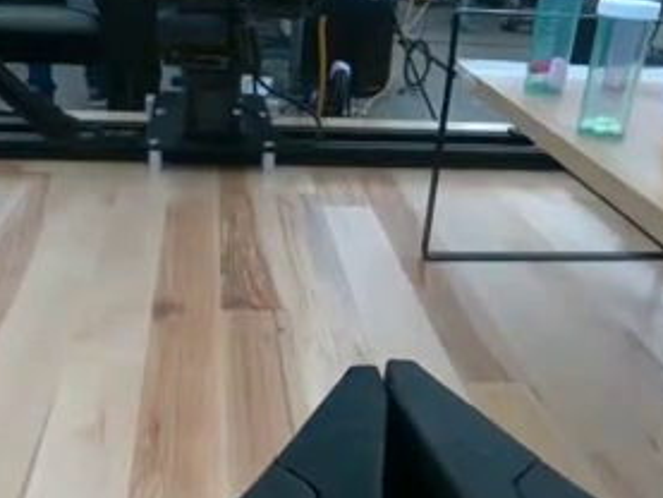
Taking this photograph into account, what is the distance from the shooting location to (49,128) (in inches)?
28.63

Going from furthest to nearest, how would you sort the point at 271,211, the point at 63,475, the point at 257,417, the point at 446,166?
the point at 446,166 > the point at 271,211 > the point at 257,417 > the point at 63,475

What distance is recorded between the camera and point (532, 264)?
587 mm

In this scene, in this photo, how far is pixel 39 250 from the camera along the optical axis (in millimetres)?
545

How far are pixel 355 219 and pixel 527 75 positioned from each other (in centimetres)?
22.5

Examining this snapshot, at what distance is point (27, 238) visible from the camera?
0.564m

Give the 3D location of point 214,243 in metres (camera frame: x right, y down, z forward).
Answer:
(-0.089, -0.004, 0.579)

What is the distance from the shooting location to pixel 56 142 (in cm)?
73.1

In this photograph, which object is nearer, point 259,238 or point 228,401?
point 228,401

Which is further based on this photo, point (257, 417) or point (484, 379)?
point (484, 379)

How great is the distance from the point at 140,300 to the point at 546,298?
0.276 meters

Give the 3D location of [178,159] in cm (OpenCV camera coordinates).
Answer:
(-14.8, -8.6, 74.2)

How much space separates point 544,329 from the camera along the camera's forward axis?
500mm

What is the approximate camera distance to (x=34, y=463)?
34.7 cm

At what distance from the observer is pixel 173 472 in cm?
34.8

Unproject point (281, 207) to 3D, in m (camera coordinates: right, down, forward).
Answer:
(-0.043, -0.035, 0.655)

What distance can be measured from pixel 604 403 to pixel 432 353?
0.099m

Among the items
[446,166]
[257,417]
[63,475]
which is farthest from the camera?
[446,166]

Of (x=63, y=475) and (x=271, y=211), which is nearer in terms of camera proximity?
(x=63, y=475)

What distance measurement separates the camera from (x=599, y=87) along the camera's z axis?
369 millimetres

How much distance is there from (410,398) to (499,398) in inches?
13.67

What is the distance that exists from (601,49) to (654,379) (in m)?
0.200

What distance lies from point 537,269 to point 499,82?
0.557 ft
